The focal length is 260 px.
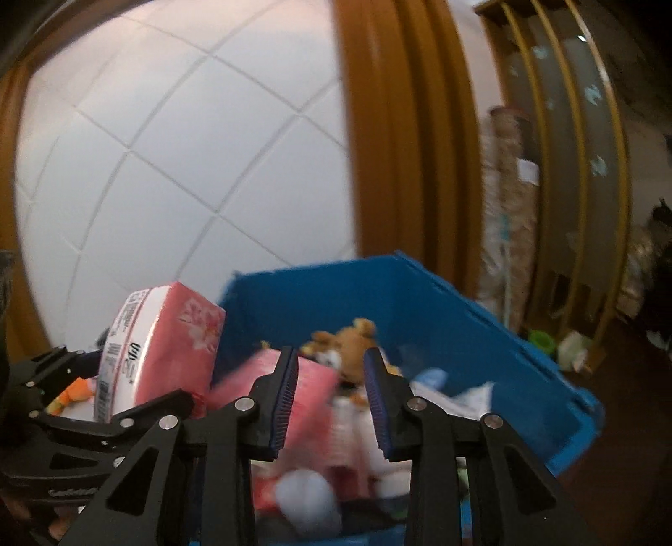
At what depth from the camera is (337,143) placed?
29.58 inches

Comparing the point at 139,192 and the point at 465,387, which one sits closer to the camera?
the point at 465,387

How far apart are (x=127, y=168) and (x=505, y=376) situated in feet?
3.485

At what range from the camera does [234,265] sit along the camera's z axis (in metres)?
0.802

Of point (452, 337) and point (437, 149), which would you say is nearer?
point (452, 337)

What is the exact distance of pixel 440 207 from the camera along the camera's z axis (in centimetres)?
75.2

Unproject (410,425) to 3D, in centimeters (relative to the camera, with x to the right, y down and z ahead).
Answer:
(2.5, 4.3, 7.0)

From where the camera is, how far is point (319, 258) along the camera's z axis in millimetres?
869

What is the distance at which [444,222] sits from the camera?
774 millimetres

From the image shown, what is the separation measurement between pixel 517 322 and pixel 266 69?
143.4cm

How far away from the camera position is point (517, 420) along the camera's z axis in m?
0.215

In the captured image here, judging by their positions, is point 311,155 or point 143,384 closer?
point 143,384

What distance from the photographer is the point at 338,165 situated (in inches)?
30.63

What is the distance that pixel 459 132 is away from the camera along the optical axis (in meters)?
0.691

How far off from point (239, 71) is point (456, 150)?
766 mm

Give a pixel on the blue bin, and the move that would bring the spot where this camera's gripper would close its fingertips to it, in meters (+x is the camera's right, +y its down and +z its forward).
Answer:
(336, 290), offset (0.013, -0.028, 0.490)

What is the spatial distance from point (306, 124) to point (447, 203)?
1.699 ft

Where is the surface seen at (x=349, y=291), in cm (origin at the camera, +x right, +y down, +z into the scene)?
(4.6, 1.2, 62.4)
